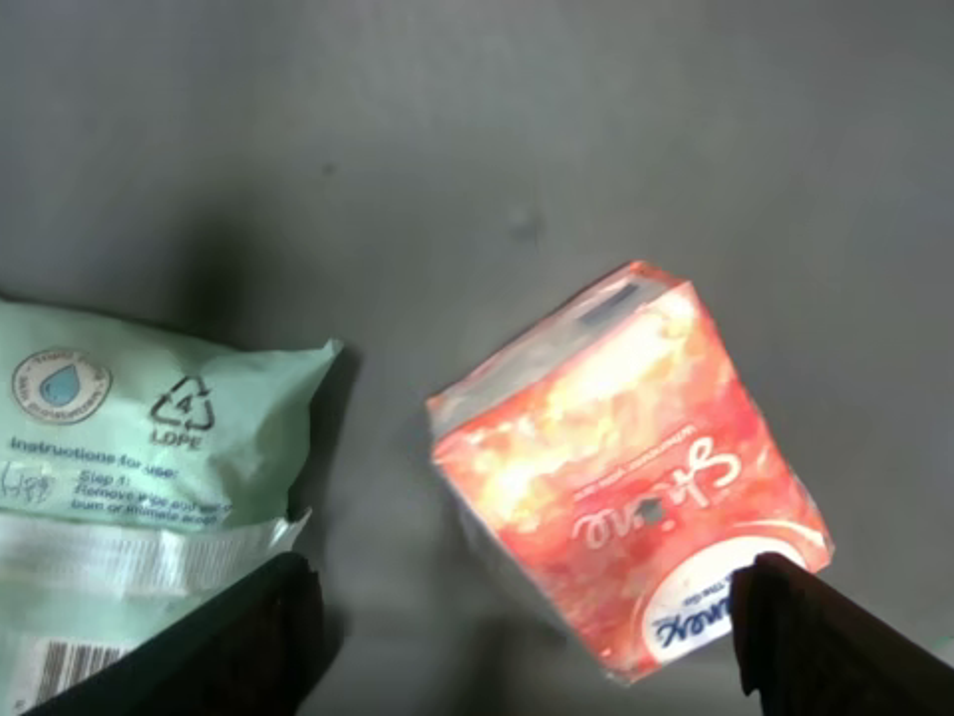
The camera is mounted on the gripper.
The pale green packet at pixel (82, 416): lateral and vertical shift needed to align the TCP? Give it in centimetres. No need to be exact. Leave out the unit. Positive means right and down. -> (-7, -2)
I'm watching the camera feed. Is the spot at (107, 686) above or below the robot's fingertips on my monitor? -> below
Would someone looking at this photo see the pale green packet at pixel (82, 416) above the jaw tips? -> yes
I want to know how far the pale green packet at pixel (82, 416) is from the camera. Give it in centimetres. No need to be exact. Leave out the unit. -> 10
